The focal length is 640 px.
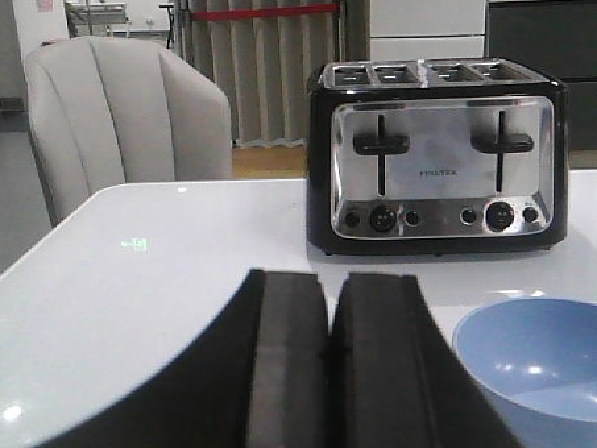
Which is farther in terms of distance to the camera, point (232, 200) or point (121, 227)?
point (232, 200)

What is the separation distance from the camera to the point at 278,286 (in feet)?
0.36

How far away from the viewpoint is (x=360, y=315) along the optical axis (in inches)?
3.94

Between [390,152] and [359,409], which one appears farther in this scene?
[390,152]

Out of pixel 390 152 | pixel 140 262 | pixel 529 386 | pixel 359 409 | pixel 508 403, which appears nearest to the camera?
pixel 359 409

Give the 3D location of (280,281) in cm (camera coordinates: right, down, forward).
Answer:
(-0.3, 1.0, 11.1)

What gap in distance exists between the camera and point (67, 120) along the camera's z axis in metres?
1.44

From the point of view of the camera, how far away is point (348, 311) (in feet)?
0.33

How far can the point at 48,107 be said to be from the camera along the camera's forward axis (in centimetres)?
138.0

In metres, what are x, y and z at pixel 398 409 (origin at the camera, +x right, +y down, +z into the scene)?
(0.012, 0.022, 0.081)

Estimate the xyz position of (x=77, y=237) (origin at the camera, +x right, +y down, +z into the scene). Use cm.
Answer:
(-25.4, 1.5, 76.7)

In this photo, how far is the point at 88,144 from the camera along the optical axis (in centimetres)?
149.4

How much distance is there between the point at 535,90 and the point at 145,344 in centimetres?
41.5

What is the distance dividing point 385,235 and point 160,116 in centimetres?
109.2

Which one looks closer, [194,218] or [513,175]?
[513,175]

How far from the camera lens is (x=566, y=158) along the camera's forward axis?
2.054 ft

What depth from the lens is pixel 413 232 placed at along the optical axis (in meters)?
0.63

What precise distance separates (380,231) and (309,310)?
0.54m

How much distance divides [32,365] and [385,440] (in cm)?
48.9

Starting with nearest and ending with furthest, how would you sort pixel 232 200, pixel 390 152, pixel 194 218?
pixel 390 152 < pixel 194 218 < pixel 232 200

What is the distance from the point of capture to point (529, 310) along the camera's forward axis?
44.9cm

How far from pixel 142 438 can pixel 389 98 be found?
0.55m

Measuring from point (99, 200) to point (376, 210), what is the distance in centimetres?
43.3
